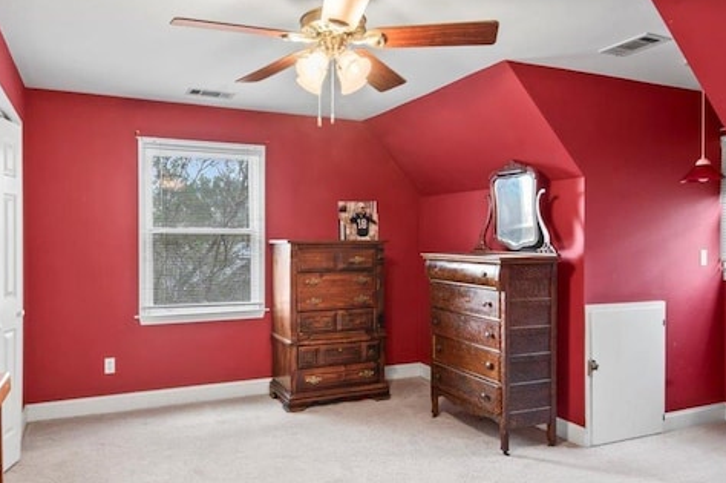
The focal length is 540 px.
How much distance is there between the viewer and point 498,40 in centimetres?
303

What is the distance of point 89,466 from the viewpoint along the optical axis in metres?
3.14

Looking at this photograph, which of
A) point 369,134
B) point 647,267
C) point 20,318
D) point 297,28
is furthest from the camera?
point 369,134

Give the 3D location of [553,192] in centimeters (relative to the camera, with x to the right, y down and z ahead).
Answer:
(136, -35, 402)

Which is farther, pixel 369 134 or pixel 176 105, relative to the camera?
pixel 369 134

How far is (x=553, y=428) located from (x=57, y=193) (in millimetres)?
3936

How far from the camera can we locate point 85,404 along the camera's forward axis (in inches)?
160

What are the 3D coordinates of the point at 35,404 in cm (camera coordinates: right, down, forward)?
(-246, 122, 391)

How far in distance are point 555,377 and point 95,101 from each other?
3.92 meters

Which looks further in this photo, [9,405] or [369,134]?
[369,134]

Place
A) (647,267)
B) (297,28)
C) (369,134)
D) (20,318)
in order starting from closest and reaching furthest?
(297,28) < (20,318) < (647,267) < (369,134)

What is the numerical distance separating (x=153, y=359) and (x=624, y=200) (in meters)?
3.75

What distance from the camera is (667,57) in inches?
131

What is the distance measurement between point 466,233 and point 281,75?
86.9 inches

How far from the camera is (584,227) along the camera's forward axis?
12.4ft

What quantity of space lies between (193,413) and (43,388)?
114 cm

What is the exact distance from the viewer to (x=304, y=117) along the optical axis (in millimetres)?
4898

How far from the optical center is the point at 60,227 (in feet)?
13.0

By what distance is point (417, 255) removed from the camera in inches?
217

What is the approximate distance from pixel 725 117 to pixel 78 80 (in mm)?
3925

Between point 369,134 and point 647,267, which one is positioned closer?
point 647,267

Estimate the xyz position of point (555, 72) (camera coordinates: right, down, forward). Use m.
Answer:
(1.20, -1.06, 3.52)

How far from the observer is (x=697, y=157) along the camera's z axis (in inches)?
166
